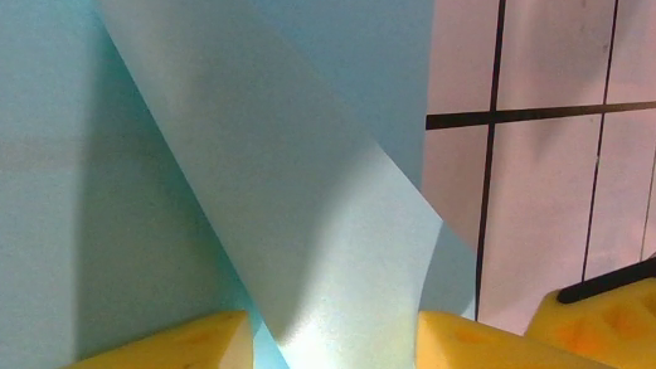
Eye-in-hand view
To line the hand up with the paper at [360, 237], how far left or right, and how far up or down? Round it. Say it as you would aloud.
Right one centimetre / up two centimetres.

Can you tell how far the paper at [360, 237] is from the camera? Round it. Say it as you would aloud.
Nine centimetres.

